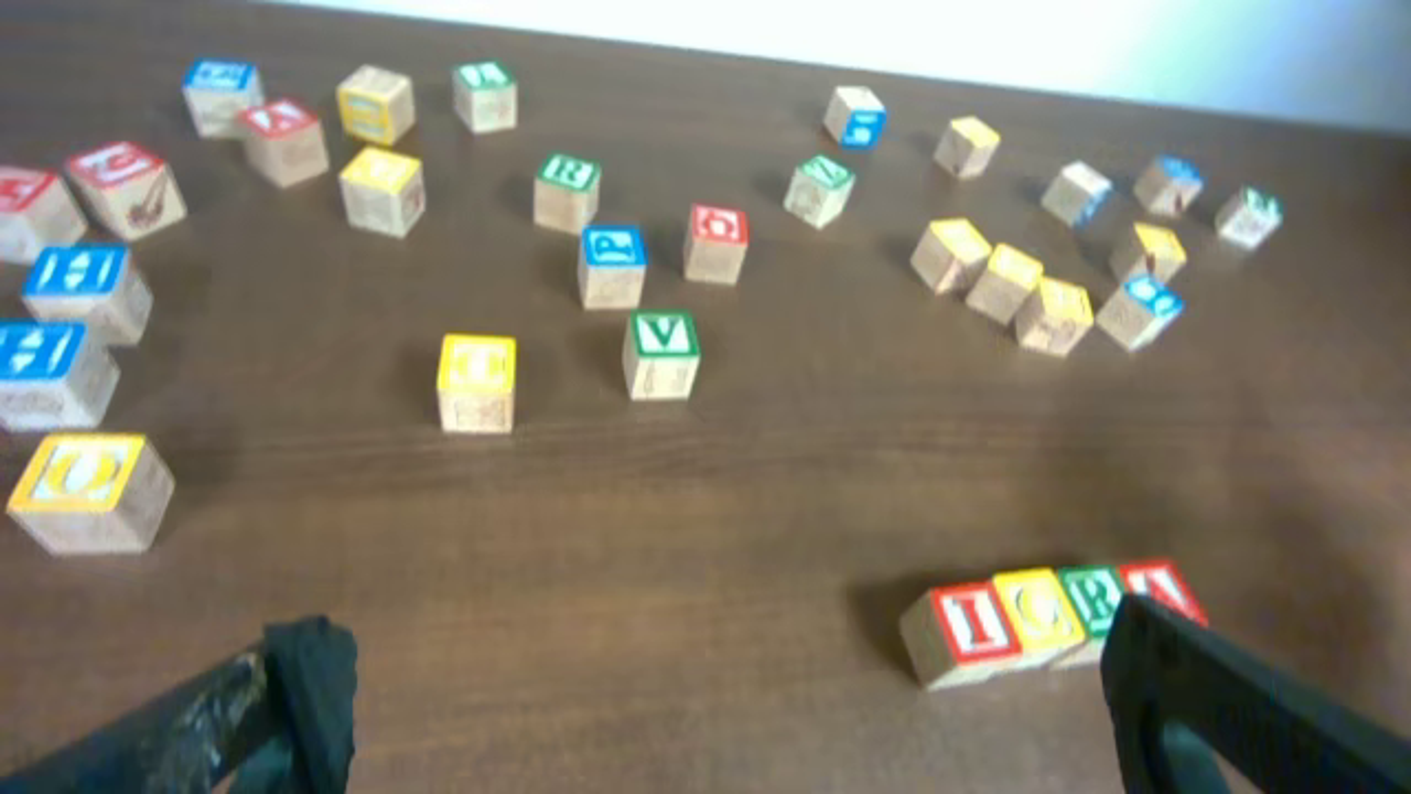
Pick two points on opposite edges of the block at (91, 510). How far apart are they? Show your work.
Real span ≈ 4.2 cm
Edge pixels: (91, 435), (91, 552)
Apparent span = 552 - 435 = 117 px
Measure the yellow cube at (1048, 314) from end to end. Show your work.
Real span ≈ 4.1 cm
Edge pixels: (1021, 307), (1091, 327)
Apparent span = √((1091 - 1021)² + (327 - 307)²) = 73 px
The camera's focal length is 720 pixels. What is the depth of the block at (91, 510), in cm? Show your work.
Distance from the camera = focal length · real span / apparent span = 720 · 4.2 / 117 = 25.8 cm
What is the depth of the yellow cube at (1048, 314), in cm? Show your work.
Distance from the camera = focal length · real span / apparent span = 720 · 4.1 / 73 = 40.4 cm
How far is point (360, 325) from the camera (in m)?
0.34
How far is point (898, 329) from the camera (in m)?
0.42
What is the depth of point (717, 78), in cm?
58.0
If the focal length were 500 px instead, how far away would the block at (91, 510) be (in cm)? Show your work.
Distance from the camera = focal length · real span / apparent span = 500 · 4.2 / 117 = 17.9 cm
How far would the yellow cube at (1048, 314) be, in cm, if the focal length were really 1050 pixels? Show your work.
Distance from the camera = focal length · real span / apparent span = 1050 · 4.1 / 73 = 59.0 cm
